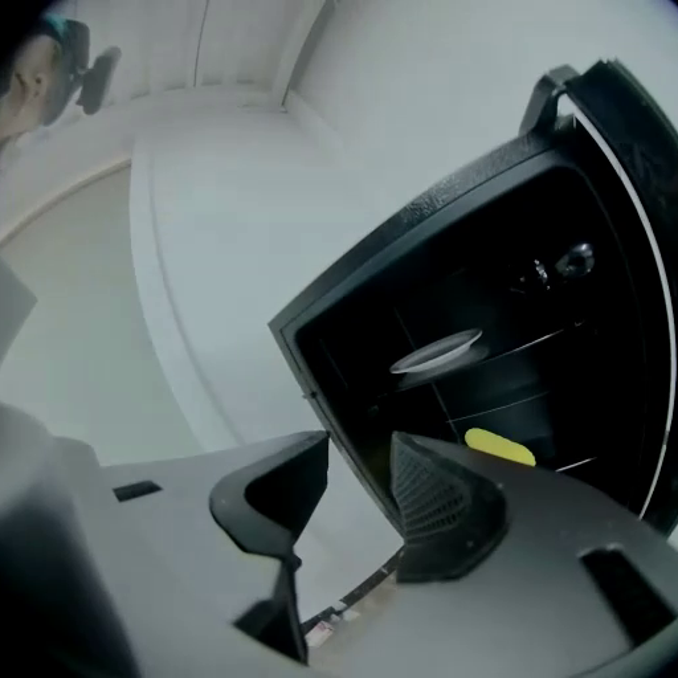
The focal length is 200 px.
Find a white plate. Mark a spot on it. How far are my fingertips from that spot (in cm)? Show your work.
Where the fingertips would meet: pixel (352, 430), depth ≈ 10.7 cm
White plate: pixel (436, 354), depth ≈ 32.2 cm
Ahead = object depth − fingertip depth = 32.2 − 10.7 = 21.5 cm
Right of the fingertips ≈ 12.5 cm
Down from the fingertips ≈ -2.4 cm
Straight-line distance = √(ahead² + right² + down²) = √(21.5² + 12.5² + (-2.4)²) = 25.0 cm
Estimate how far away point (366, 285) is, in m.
0.18
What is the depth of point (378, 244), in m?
0.16
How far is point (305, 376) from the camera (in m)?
0.25
